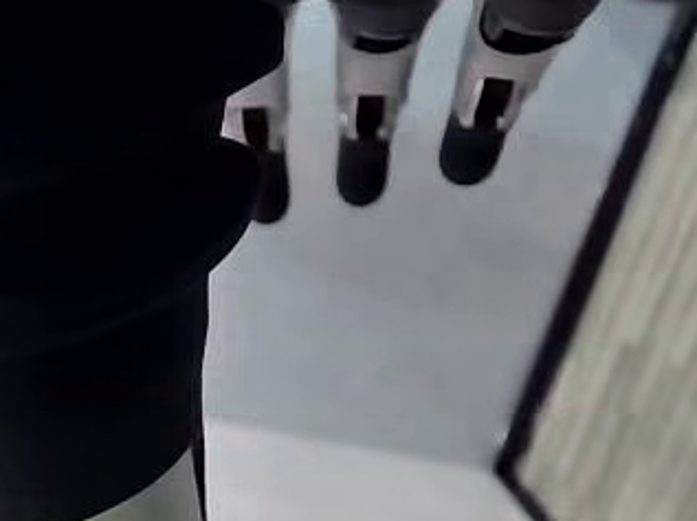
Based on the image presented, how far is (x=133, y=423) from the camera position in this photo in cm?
10.5

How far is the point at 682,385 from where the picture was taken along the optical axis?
1.046 m

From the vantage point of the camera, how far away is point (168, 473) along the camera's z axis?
120 mm

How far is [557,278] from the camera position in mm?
1303

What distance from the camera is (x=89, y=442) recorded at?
0.342 ft

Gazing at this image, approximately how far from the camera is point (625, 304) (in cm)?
121.7

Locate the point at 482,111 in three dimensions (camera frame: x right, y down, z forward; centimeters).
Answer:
(3.6, -4.0, 17.9)

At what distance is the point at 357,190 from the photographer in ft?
0.720

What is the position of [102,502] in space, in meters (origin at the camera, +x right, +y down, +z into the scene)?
(-0.042, 0.042, 0.113)

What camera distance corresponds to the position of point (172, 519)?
0.419 feet

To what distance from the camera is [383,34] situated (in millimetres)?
110

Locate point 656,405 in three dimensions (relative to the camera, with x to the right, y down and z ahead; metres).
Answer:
(0.490, 0.232, 1.094)
